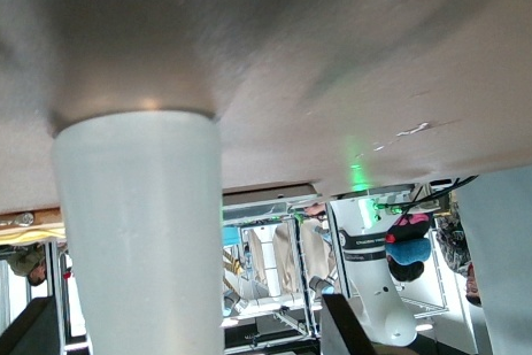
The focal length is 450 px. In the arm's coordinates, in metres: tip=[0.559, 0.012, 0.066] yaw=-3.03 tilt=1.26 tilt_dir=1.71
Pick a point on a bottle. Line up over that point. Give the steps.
Bottle: pixel (143, 251)
Going straight down, the gripper lands at: (171, 116)
Error right in the image ≈ -0.014 m
Error up in the image ≈ 0.011 m (as if seen from straight overhead; perspective puts the point's pixel below the landing spot)
Image right, in the arm's axes = (cos(yaw), sin(yaw)) = (cos(-3.03), sin(-3.03)) = (-0.994, -0.111)
Image up, in the arm's axes = (-sin(yaw), cos(yaw)) = (0.111, -0.994)
Move = error right * image right + error up * image up = -0.014 * (-0.994, -0.111) + 0.011 * (0.111, -0.994) = (0.015, -0.009) m
Target = tip + move = (0.559, 0.012) + (0.015, -0.009) = (0.574, 0.003) m
Length of the move = sqrt(0.015^2 + (-0.009)^2) = 0.017 m
Already lined up (within 0.02 m)? 0.017 < 0.02, so yes
